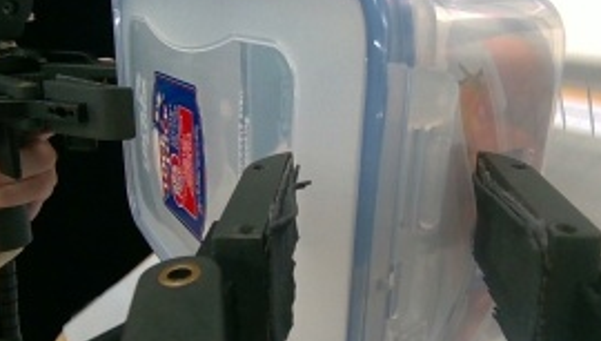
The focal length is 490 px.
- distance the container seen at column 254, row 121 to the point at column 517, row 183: 3.3 inches
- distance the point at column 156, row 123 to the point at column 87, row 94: 1.6 inches
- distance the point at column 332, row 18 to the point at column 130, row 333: 2.5 inches
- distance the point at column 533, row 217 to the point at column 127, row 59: 8.9 inches
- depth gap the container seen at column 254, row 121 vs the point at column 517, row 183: 2.5 inches
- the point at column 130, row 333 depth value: 2.2 inches
